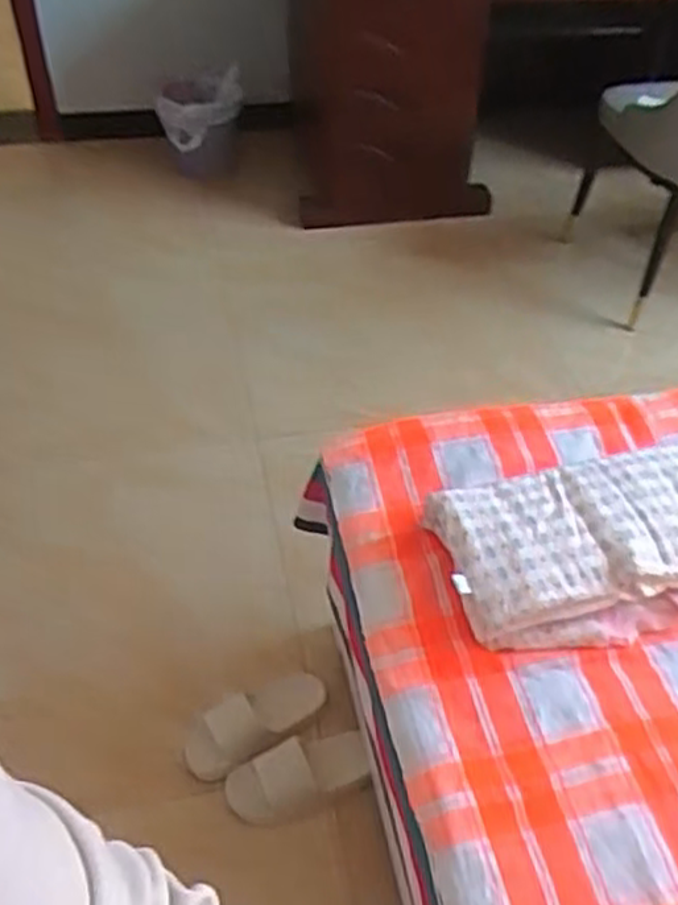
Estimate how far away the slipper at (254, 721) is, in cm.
152.6
